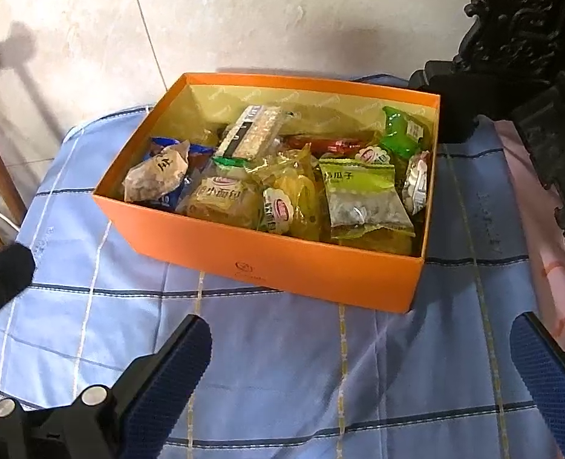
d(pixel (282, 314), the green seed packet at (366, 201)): 5 in
